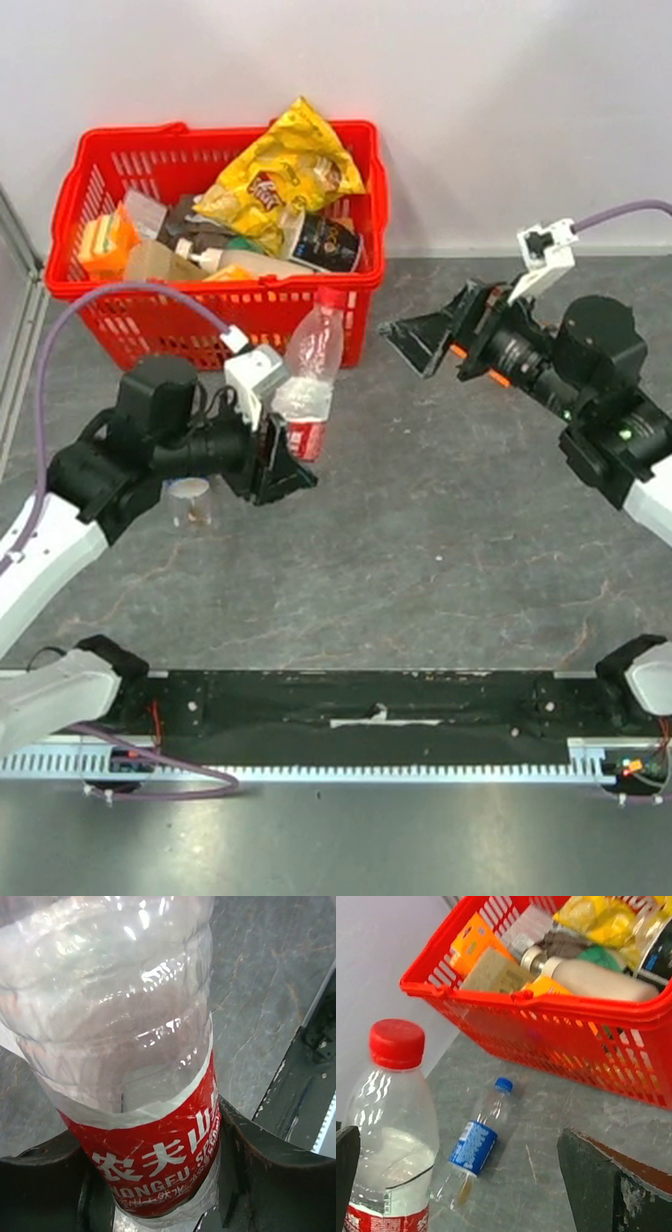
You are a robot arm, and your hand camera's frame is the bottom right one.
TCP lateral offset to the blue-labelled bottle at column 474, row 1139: 2.2 centimetres to the right
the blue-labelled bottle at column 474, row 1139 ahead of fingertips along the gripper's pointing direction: 21.2 centimetres
